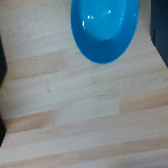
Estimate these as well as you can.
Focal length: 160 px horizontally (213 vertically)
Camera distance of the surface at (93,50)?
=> 0.318 meters.
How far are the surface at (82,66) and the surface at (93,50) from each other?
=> 0.047 meters.
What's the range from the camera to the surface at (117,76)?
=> 0.361 meters.
